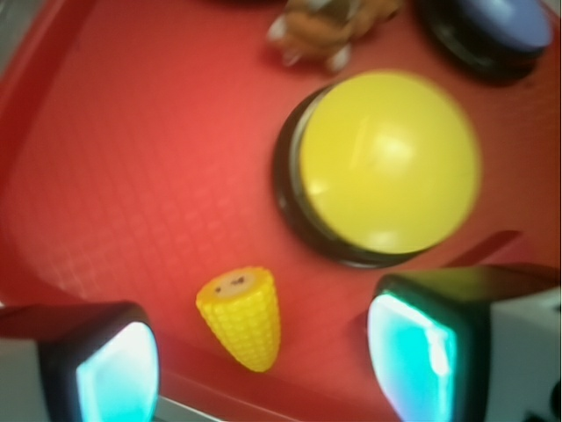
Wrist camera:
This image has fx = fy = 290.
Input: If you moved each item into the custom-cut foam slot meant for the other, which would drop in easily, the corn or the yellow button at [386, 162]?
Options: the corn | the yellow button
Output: the corn
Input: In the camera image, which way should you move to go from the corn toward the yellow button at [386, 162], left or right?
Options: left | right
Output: right
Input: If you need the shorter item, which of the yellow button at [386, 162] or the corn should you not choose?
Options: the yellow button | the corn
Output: the yellow button
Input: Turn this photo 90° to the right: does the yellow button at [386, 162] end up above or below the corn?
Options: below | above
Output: below
